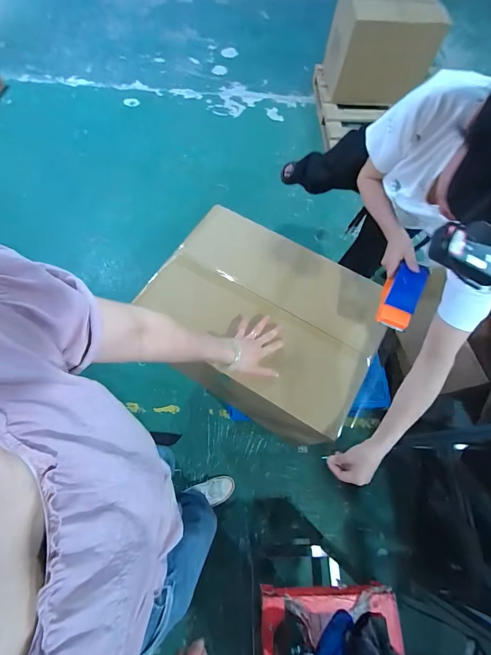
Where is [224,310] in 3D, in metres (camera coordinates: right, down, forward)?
(-0.053, -0.043, 0.737)

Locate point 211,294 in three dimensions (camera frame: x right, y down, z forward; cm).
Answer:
(-8.4, -8.0, 73.8)

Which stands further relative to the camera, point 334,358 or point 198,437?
point 198,437

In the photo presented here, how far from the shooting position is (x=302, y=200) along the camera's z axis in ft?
6.22

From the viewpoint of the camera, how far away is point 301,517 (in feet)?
3.90

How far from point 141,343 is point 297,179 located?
4.731 ft

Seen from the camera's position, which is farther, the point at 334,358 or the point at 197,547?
the point at 334,358

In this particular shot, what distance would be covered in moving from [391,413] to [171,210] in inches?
68.11

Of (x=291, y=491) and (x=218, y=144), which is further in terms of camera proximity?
(x=218, y=144)

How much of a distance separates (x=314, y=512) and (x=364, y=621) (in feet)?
1.84

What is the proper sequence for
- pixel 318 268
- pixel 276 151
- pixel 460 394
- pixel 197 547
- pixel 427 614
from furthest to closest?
pixel 276 151 → pixel 460 394 → pixel 427 614 → pixel 318 268 → pixel 197 547

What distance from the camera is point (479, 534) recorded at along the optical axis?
126.7 centimetres

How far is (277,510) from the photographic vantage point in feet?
3.90

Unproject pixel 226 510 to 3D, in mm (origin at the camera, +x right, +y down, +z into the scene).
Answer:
(-73, 715, 1169)

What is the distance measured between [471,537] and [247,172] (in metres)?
2.23

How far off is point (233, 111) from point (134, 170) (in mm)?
935

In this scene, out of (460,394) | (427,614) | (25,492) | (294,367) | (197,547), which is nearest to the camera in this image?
(25,492)

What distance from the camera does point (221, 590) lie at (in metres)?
1.01

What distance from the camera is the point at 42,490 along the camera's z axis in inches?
8.08

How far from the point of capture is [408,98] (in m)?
0.56

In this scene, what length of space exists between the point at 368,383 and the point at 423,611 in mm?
852

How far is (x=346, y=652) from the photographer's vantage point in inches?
24.62

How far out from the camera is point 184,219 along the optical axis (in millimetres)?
1824
